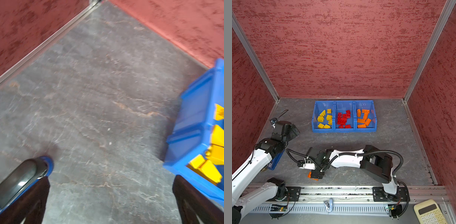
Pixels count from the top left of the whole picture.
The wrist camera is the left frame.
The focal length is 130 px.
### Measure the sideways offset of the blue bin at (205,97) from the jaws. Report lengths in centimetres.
Should be 19.4 centimetres right.

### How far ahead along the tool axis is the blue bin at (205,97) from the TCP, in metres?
Approximately 0.176 metres.

